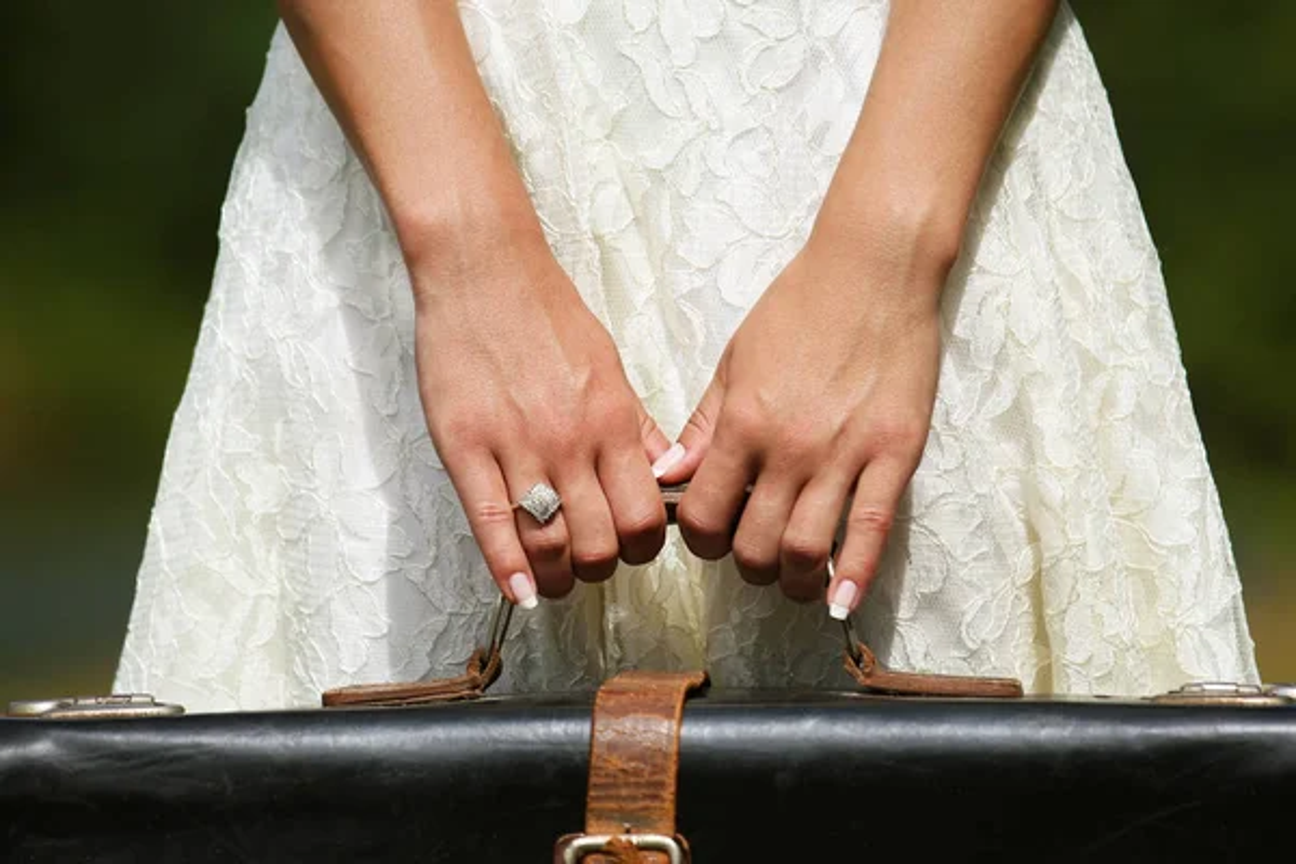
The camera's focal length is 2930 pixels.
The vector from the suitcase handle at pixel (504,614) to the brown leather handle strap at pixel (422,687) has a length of 5.0 cm.
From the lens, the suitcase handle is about 113.2 cm away.
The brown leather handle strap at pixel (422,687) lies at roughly 110.1 cm from the camera.
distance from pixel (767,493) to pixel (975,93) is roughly 18.1 cm
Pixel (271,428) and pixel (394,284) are 8.2 cm apart.
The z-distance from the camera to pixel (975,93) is 114.8 cm.
